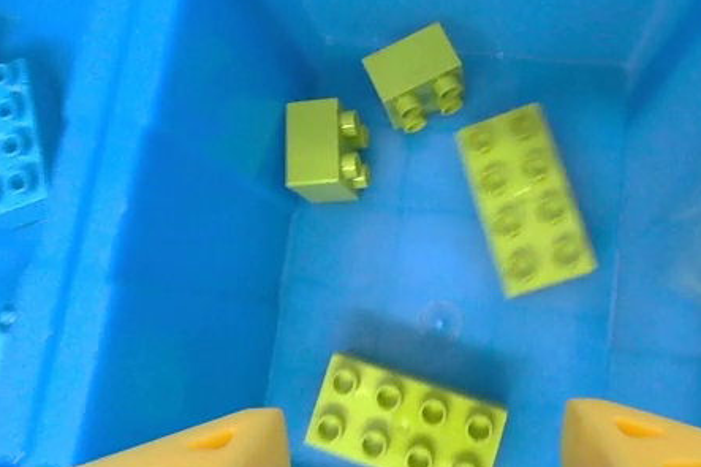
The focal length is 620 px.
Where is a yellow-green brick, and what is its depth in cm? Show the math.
Pixel: (407, 429)
Opposite edges: (318, 399), (495, 459)
Size in the image = sqrt((495 - 318)^2 + (459 - 399)^2) = 187 px
Real size: about 6.3 cm
Distance = focal length * real size / size in the image = 620 * 6.3 / 187 = 20.9 cm
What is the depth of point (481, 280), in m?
0.236
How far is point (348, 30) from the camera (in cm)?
24.3
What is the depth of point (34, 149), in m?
0.248
